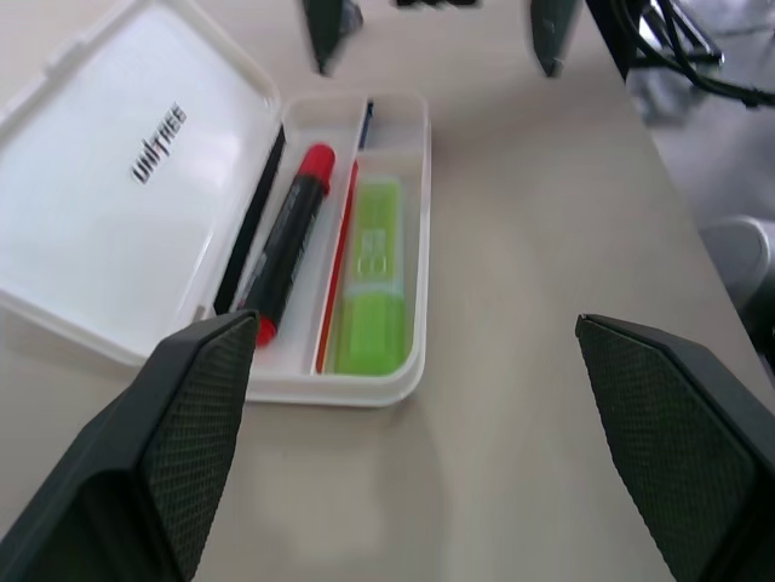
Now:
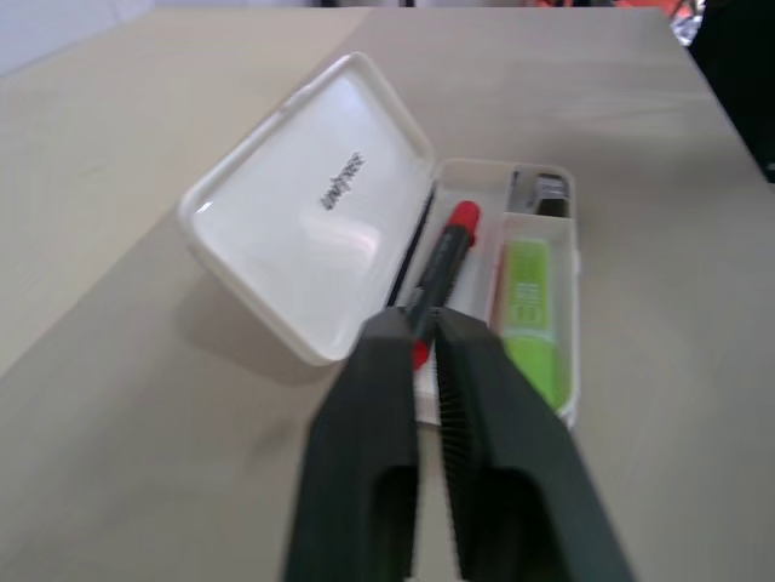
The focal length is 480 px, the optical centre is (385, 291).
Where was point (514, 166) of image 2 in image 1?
[367, 97]
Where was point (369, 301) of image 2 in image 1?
[204, 279]
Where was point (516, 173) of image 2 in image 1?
[370, 105]
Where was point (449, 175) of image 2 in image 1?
[298, 115]
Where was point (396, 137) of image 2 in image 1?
[229, 78]
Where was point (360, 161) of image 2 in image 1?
[182, 114]
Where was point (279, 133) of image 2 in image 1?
[54, 100]
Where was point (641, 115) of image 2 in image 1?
[505, 20]
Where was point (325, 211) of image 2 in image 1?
[137, 185]
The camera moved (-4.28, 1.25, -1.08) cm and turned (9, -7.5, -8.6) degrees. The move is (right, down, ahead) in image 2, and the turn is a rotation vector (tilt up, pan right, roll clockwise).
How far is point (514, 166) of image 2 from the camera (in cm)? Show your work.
Match in image 1: (367, 97)
Lens distortion: small
Corrected for the turn = (367, 97) rotated by (-9, 7.5, 8.6) degrees = (452, 183)
Parallax in x = 452 - 514 = -62 px
Pixels from centre = 452 - 385 = 67 px
Depth = (focal length * move right - pixels from centre * move ahead) / parallax = (480 * (-4.28) - 67 * (-1.08)) / (-62) = (-2054.4 - (-72.36)) / (-62) = -1982.04 / (-62) = 32.0 cm
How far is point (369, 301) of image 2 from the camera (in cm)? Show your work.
Match in image 1: (204, 279)
Lens distortion: small
Corrected for the turn = (204, 279) rotated by (-9, 7.5, 8.6) degrees = (270, 332)
Parallax in x = 270 - 369 = -99 px
Pixels from centre = 270 - 385 = -115 px
Depth = (focal length * move right - pixels from centre * move ahead) / parallax = (480 * (-4.28) - (-115) * (-1.08)) / (-99) = (-2054.4 - 124.2) / (-99) = -2178.6 / (-99) = 22.0 cm
